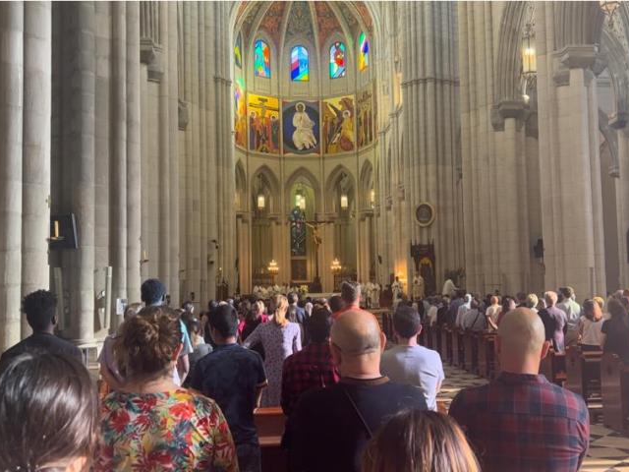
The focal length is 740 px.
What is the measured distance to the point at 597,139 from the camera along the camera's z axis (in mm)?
19487

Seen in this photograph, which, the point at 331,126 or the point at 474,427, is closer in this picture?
the point at 474,427

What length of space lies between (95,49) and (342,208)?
1595 inches

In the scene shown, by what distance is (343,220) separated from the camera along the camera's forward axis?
170ft

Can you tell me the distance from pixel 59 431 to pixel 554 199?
17.0 metres

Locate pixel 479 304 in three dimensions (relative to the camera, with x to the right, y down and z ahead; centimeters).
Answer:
(371, 154, 1657)

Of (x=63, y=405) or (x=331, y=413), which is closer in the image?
(x=63, y=405)

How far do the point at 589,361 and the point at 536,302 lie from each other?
1532 mm

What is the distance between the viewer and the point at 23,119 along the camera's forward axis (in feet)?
27.3

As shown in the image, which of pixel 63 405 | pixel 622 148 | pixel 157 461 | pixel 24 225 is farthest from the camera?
pixel 622 148

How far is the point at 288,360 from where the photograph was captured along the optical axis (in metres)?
5.07

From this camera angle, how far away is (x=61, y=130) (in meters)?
11.4

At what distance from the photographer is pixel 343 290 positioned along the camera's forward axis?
6944mm

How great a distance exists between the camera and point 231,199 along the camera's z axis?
32662 mm

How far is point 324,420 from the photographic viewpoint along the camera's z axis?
9.68 ft

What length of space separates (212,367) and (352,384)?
146 centimetres

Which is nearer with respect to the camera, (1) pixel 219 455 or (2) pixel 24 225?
(1) pixel 219 455

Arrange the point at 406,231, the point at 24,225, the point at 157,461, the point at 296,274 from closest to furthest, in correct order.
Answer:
the point at 157,461 → the point at 24,225 → the point at 406,231 → the point at 296,274

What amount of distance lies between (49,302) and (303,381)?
5.74 ft

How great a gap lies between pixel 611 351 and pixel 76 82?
842cm

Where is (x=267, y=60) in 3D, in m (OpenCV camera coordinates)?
(-3.26, -12.30, 52.23)

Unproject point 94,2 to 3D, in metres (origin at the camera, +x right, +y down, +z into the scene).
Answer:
(-3.55, -3.78, 12.22)

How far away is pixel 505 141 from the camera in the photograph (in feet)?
75.2
